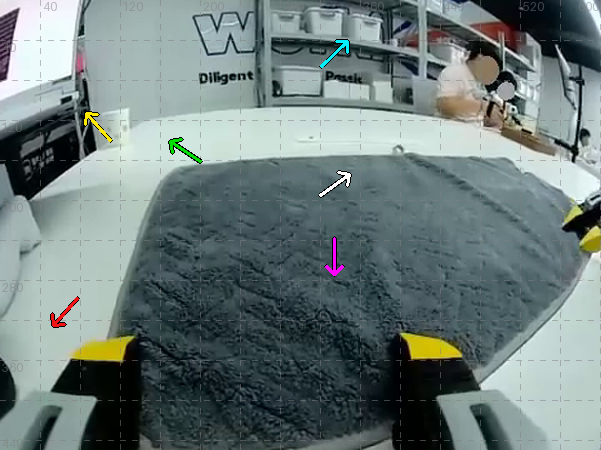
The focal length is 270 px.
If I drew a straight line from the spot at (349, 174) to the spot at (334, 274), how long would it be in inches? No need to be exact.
7
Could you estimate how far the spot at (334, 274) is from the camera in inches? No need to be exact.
6
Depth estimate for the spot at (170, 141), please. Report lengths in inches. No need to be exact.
19
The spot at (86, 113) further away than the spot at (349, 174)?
yes
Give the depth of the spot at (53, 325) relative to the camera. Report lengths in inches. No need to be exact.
4
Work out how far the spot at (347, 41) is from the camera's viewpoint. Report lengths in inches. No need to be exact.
72
